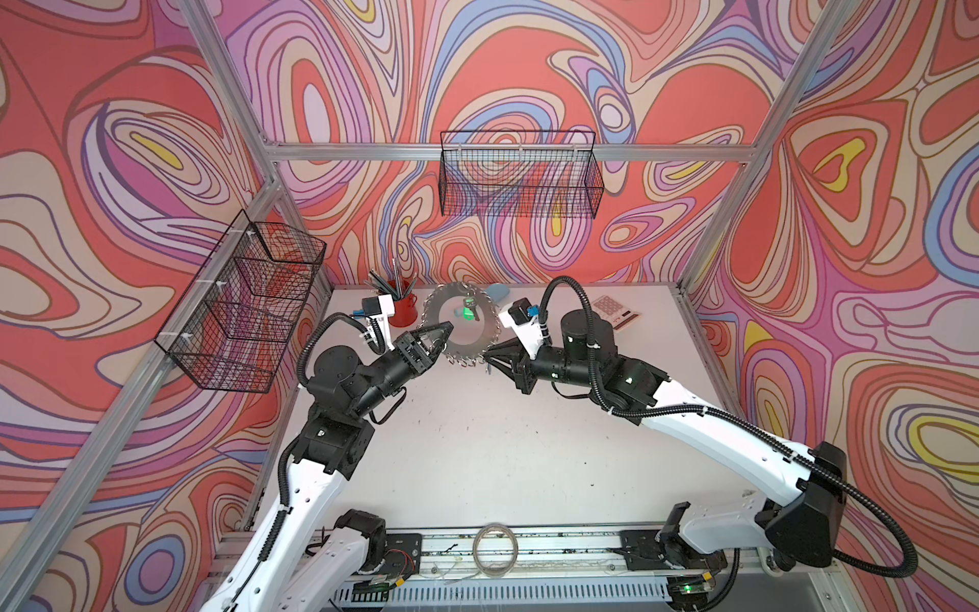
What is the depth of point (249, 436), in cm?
86.3
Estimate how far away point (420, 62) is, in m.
0.81
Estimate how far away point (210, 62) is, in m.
0.76
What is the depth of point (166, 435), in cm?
64.9
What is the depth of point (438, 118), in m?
0.89
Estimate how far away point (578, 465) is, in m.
0.86
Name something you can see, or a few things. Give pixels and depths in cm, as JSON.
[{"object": "aluminium frame post", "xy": [211, 32], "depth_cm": 72.9}, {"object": "coiled clear cable", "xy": [488, 526], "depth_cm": 76.1}, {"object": "aluminium base rail", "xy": [406, 570], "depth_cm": 71.9}]
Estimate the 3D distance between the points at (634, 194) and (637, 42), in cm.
36.1
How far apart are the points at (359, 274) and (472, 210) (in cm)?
44.5
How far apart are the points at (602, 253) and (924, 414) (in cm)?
78.6
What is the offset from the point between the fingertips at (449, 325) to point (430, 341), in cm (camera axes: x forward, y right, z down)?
-1.8, -3.0, 2.7
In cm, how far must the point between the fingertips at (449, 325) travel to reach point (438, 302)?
4.7
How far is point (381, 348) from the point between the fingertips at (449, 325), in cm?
12.7
